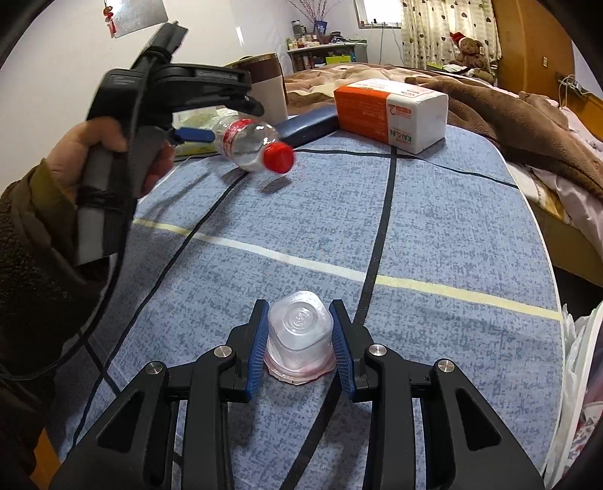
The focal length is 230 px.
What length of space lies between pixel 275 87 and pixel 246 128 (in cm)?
11.9

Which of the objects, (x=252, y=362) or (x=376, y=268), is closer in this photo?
(x=252, y=362)

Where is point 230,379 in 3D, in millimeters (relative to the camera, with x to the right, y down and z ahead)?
(-22, 43, 67)

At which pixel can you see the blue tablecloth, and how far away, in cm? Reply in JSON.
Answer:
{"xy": [433, 225], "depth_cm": 15.2}

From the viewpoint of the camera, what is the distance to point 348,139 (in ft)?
0.85

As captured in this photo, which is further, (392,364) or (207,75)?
(207,75)

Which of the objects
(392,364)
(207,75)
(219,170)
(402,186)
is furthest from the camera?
(219,170)

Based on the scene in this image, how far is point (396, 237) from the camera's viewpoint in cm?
15.3

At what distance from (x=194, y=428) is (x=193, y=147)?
396 millimetres

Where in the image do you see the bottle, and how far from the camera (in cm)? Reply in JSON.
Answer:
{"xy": [250, 145], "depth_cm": 22.1}

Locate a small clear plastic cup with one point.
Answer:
(299, 332)

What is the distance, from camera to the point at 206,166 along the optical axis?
0.30 metres

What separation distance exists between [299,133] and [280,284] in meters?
0.21

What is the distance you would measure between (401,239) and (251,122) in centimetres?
19.1

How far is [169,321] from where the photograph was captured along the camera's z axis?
0.472ft

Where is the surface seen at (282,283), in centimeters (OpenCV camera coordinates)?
(-0.9, 2.1, 14.8)

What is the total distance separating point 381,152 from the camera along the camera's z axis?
0.23 m

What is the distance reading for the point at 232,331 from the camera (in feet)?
0.30

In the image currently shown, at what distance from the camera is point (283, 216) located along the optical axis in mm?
190

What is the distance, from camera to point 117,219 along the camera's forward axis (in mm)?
115
